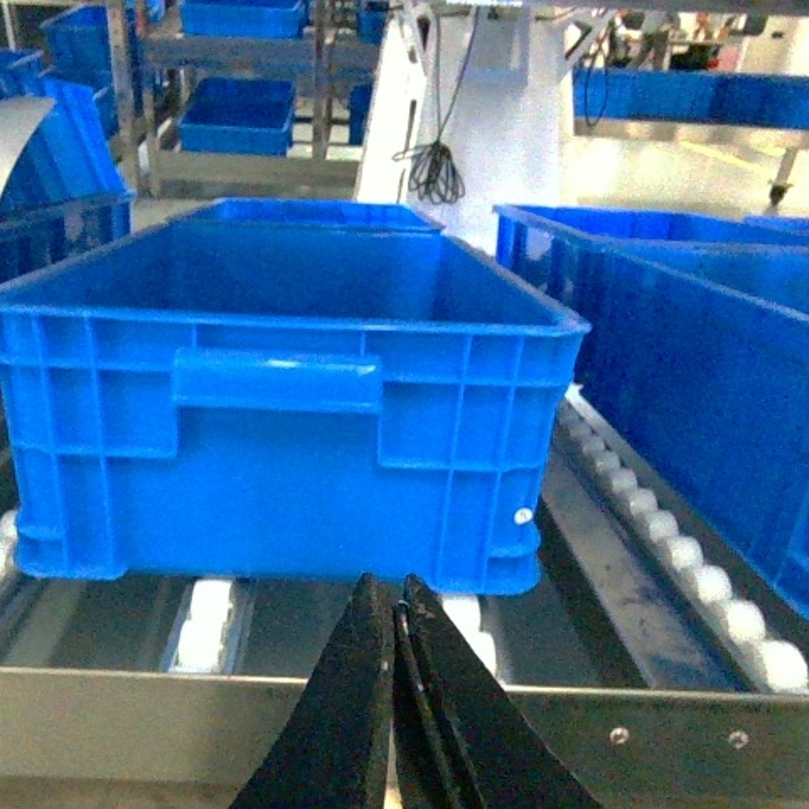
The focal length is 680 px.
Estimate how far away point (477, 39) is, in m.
1.414
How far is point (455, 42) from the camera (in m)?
1.422
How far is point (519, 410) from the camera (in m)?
0.360
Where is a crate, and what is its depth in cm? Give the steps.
Pixel: (251, 400)
Opposite edges: (4, 393), (553, 414)
Size in pixels = sqrt((553 - 4)^2 + (414 - 393)^2) = 549 px
Physical size ≈ 29.2 cm
Distance = focal length * physical size / size in pixels = 680 * 29.2 / 549 = 36.2 cm
